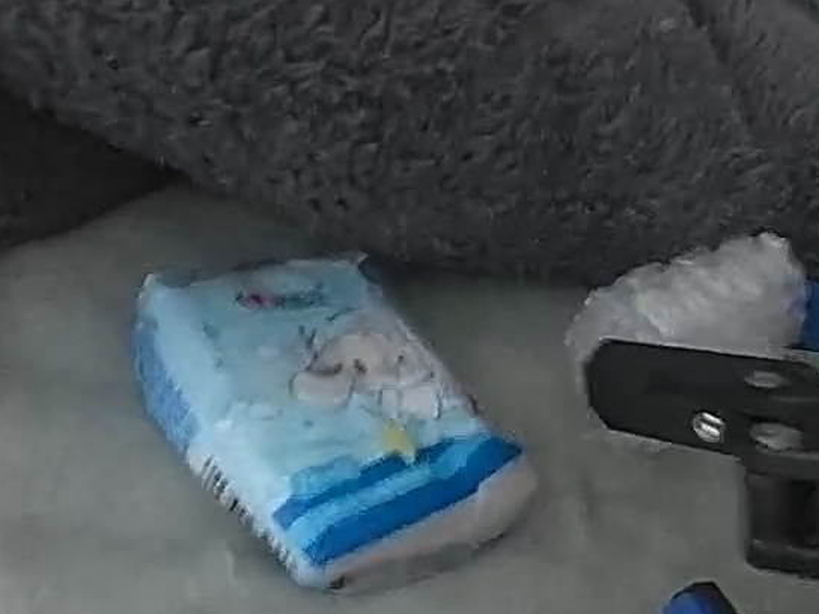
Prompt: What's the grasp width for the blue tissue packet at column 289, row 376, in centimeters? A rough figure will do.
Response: 7 centimeters

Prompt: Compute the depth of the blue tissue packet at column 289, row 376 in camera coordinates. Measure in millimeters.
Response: 167 millimeters

